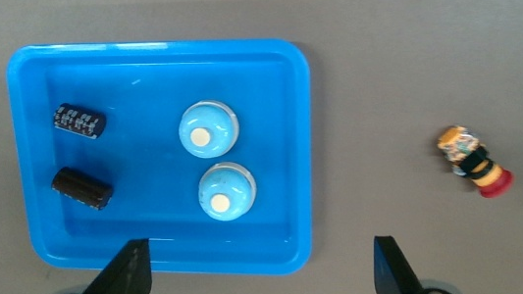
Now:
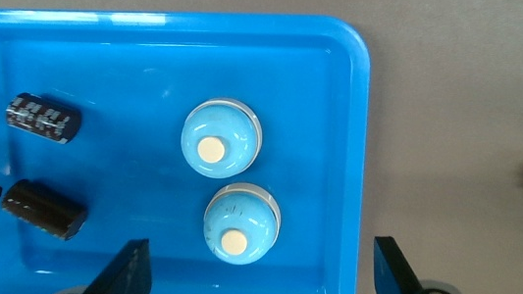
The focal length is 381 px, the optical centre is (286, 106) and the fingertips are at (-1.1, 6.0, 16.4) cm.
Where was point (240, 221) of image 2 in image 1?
[224, 188]
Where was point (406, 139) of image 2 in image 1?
[344, 124]
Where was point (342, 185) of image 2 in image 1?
[296, 158]
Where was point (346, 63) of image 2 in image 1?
[292, 71]
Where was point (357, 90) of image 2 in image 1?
[301, 90]
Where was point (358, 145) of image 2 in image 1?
[305, 129]
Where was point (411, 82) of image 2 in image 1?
[344, 82]
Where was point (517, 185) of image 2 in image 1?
[426, 154]
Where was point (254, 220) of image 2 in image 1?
[234, 187]
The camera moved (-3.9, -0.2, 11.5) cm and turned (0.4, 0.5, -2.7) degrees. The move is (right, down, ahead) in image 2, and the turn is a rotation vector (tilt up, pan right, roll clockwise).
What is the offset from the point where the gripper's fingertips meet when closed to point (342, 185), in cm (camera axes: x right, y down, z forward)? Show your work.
Same point in image 1: (296, 158)
Lens distortion: small
Without the rotation = (296, 158) rotated by (-0.4, -0.5, 2.7) degrees = (290, 161)
Parallax in x = 290 - 342 = -52 px
Pixels from centre = 290 - 286 = 4 px
Depth = (focal length * move right - pixels from centre * move ahead) / parallax = (381 * (-3.9) - 4 * 11.5) / (-52) = (-1485.9 - 46) / (-52) = -1531.9 / (-52) = 29.5 cm
Right of the camera = (x - centre x) * depth / focal length = (342 - 286) * 29.5 / 381 = 4.3 cm
Down from the camera = (y - centre y) * depth / focal length = (185 - 106) * 29.5 / 381 = 6.1 cm
From the fingertips = (right, down, depth) - fingertips = (4.3, 6.1, 29.5) - (-1.1, 6.0, 16.4) = (5.4, 0.1, 13.1) cm
Would closing now pinch that exact spot? no
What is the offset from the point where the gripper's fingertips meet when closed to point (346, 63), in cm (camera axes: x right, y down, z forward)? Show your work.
Same point in image 1: (292, 71)
Lens distortion: small
Without the rotation = (292, 71) rotated by (-0.4, -0.5, 2.7) degrees = (290, 74)
Parallax in x = 290 - 346 = -56 px
Pixels from centre = 290 - 286 = 4 px
Depth = (focal length * move right - pixels from centre * move ahead) / parallax = (381 * (-3.9) - 4 * 11.5) / (-56) = (-1485.9 - 46) / (-56) = -1531.9 / (-56) = 27.4 cm
Right of the camera = (x - centre x) * depth / focal length = (346 - 286) * 27.4 / 381 = 4.3 cm
Down from the camera = (y - centre y) * depth / focal length = (63 - 106) * 27.4 / 381 = -3.1 cm
From the fingertips = (right, down, depth) - fingertips = (4.3, -3.1, 27.4) - (-1.1, 6.0, 16.4) = (5.4, -9.1, 11.0) cm
Would closing now pinch that exact spot? no
